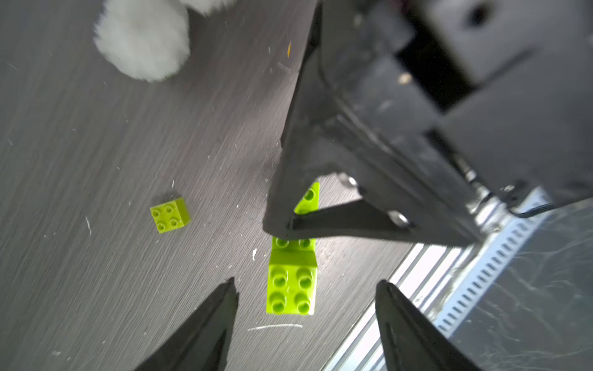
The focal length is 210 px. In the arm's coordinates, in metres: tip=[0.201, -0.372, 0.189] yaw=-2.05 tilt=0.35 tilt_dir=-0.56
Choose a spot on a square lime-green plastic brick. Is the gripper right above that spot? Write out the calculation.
Square lime-green plastic brick: pixel (293, 264)
Going straight down, the gripper lands at: (300, 259)
Offset right in the picture: about -0.004 m
Offset up in the picture: about -0.002 m
Picture right, in the arm's axes = (cos(yaw), sin(yaw)) = (cos(-2.05), sin(-2.05)) = (-0.461, -0.887)
Picture up, in the arm's axes = (-sin(yaw), cos(yaw)) = (0.887, -0.461)
Move = offset right * picture right + offset up * picture up = -0.004 * (-0.461, -0.887) + (-0.002) * (0.887, -0.461) = (0.000, 0.004) m
Target = tip + move = (0.201, -0.372) + (0.000, 0.004) = (0.201, -0.368) m
Length of the move = sqrt(0.000^2 + 0.004^2) = 0.004 m
Lined up (within 0.02 m)? 0.004 < 0.02, so yes
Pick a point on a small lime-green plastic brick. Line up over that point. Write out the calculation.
Small lime-green plastic brick: pixel (171, 218)
Going straight down, the gripper lands at: (300, 259)
Offset right in the picture: about -0.151 m
Offset up in the picture: about -0.012 m (as if seen from straight overhead; perspective puts the point's pixel above the landing spot)
Picture right, in the arm's axes = (cos(yaw), sin(yaw)) = (cos(-2.05), sin(-2.05)) = (-0.461, -0.887)
Picture up, in the arm's axes = (-sin(yaw), cos(yaw)) = (0.887, -0.461)
Move = offset right * picture right + offset up * picture up = -0.151 * (-0.461, -0.887) + (-0.012) * (0.887, -0.461) = (0.059, 0.139) m
Target = tip + move = (0.201, -0.372) + (0.059, 0.139) = (0.260, -0.233) m
Length of the move = sqrt(0.059^2 + 0.139^2) = 0.151 m
Lined up before the move (within 0.02 m)? 0.151 >= 0.02, so no
